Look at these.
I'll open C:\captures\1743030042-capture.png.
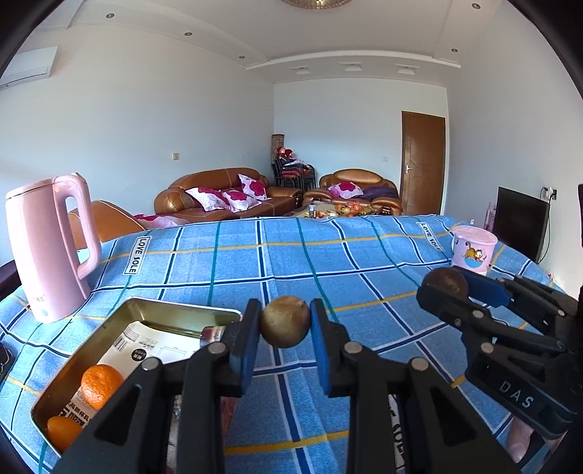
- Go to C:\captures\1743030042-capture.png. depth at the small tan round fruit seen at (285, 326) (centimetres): 10
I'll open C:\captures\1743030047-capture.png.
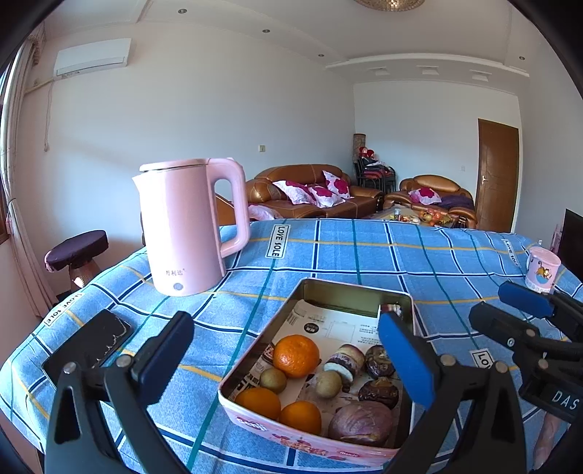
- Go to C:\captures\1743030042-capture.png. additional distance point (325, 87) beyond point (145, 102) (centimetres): 175
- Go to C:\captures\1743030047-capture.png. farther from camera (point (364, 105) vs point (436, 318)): point (364, 105)
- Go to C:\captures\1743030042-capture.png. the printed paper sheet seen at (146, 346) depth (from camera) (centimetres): 19
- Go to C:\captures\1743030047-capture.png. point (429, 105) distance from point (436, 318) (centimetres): 445
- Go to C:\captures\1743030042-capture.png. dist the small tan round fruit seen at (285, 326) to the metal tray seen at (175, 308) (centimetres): 16
